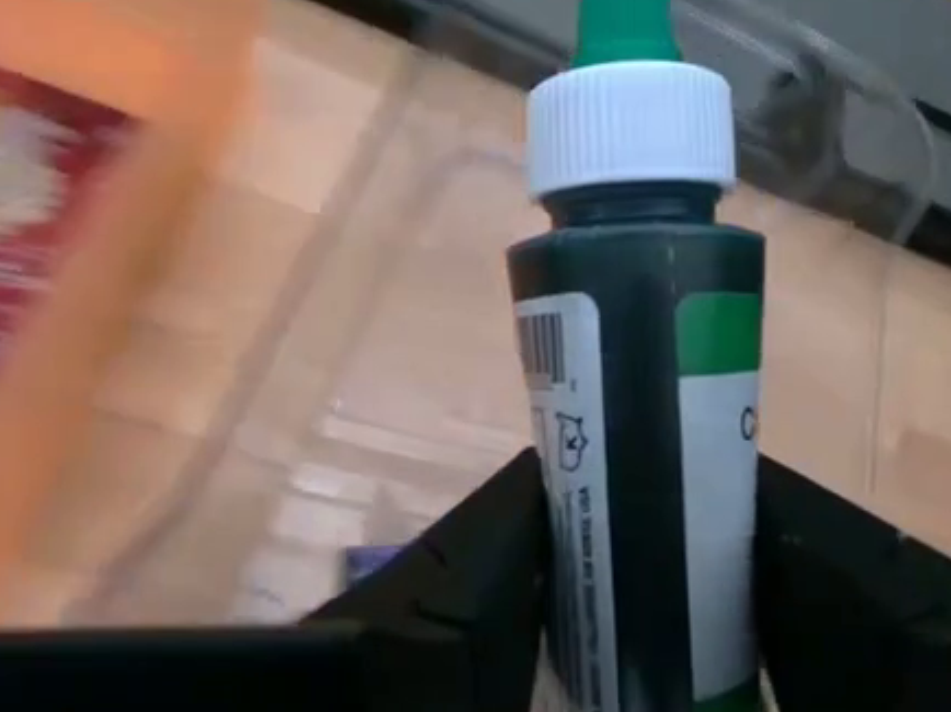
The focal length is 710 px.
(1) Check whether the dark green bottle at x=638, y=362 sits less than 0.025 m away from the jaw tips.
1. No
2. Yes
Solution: 1
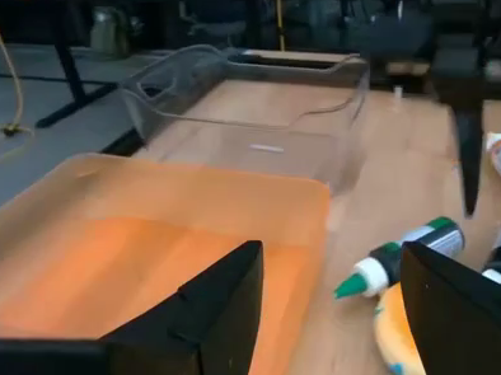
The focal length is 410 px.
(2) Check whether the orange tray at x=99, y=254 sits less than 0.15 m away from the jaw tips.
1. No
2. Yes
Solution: 1
